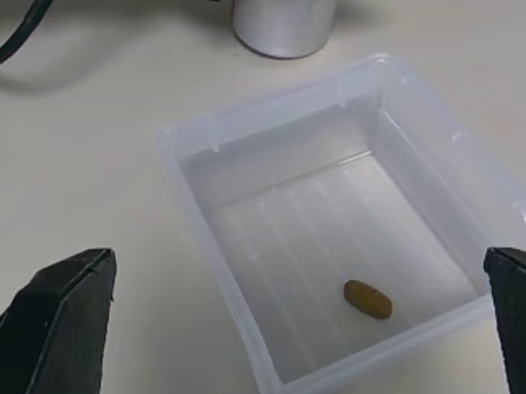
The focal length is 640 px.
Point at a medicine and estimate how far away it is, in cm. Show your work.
Location: (368, 300)
Edges: (344, 288), (392, 312)
Size in pixels = √((392 - 344)² + (312 - 288)²) = 54 px
Actual size ≈ 1.9 cm
Distance = focal length × actual size / size in pixels = 640 × 1.9 / 54 = 22.5 cm
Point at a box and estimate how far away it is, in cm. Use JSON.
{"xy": [349, 227], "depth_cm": 25.2}
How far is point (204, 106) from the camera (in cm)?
30.7
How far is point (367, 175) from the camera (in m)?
0.269
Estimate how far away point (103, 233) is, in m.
0.263
